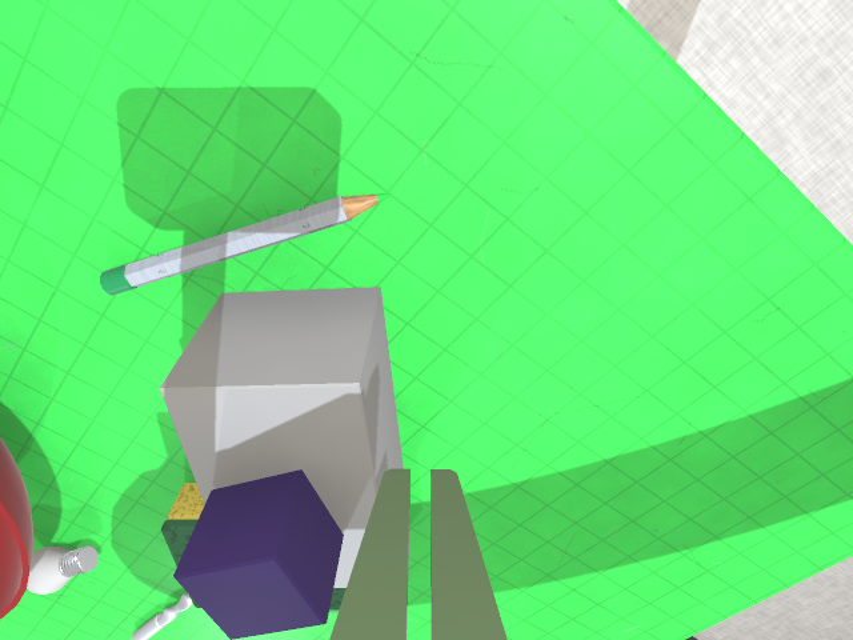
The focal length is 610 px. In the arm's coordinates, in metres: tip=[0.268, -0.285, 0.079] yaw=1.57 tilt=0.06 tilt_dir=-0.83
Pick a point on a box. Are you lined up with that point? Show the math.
Box: pixel (292, 399)
Going straight down, the gripper lands at: (436, 257)
Error right in the image: about -0.044 m
Error up in the image: about -0.021 m
Image right, in the arm's axes = (cos(yaw), sin(yaw)) = (cos(1.57), sin(1.57)) = (0.001, 1.000)
Image up, in the arm's axes = (-sin(yaw), cos(yaw)) = (-1.000, 0.001)
Move = error right * image right + error up * image up = -0.044 * (0.001, 1.000) + (-0.021) * (-1.000, 0.001) = (0.021, -0.044) m
New position = tip + move = (0.268, -0.285) + (0.021, -0.044) = (0.289, -0.329) m
Length of the move = sqrt(0.021^2 + (-0.044)^2) = 0.049 m
Lined up (within 0.02 m)? 0.049 >= 0.02, so no
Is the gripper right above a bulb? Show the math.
Bulb: pixel (59, 567)
Going straight down, the gripper lands at: (436, 257)
Error right in the image: about -0.202 m
Error up in the image: about -0.188 m
Image right, in the arm's axes = (cos(yaw), sin(yaw)) = (cos(1.57), sin(1.57)) = (0.001, 1.000)
Image up, in the arm's axes = (-sin(yaw), cos(yaw)) = (-1.000, 0.001)
Move = error right * image right + error up * image up = -0.202 * (0.001, 1.000) + (-0.188) * (-1.000, 0.001) = (0.188, -0.202) m
New position = tip + move = (0.268, -0.285) + (0.188, -0.202) = (0.456, -0.487) m
Length of the move = sqrt(0.188^2 + (-0.202)^2) = 0.276 m
Lined up (within 0.02 m)? 0.276 >= 0.02, so no
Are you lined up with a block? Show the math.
Block: pixel (263, 556)
Going straight down, the gripper lands at: (436, 257)
Error right in the image: about -0.048 m
Error up in the image: about -0.054 m
Image right, in the arm's axes = (cos(yaw), sin(yaw)) = (cos(1.57), sin(1.57)) = (0.001, 1.000)
Image up, in the arm's axes = (-sin(yaw), cos(yaw)) = (-1.000, 0.001)
Move = error right * image right + error up * image up = -0.048 * (0.001, 1.000) + (-0.054) * (-1.000, 0.001) = (0.054, -0.048) m
New position = tip + move = (0.268, -0.285) + (0.054, -0.048) = (0.322, -0.333) m
Length of the move = sqrt(0.054^2 + (-0.048)^2) = 0.072 m
Lined up (within 0.02 m)? 0.072 >= 0.02, so no
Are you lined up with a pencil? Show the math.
Pencil: pixel (237, 242)
Going straight down, the gripper lands at: (436, 257)
Error right in the image: about -0.075 m
Error up in the image: about 0.008 m
Image right, in the arm's axes = (cos(yaw), sin(yaw)) = (cos(1.57), sin(1.57)) = (0.001, 1.000)
Image up, in the arm's axes = (-sin(yaw), cos(yaw)) = (-1.000, 0.001)
Move = error right * image right + error up * image up = -0.075 * (0.001, 1.000) + 0.008 * (-1.000, 0.001) = (-0.008, -0.075) m
New position = tip + move = (0.268, -0.285) + (-0.008, -0.075) = (0.260, -0.360) m
Length of the move = sqrt((-0.008)^2 + (-0.075)^2) = 0.075 m
Lined up (within 0.02 m)? 0.075 >= 0.02, so no
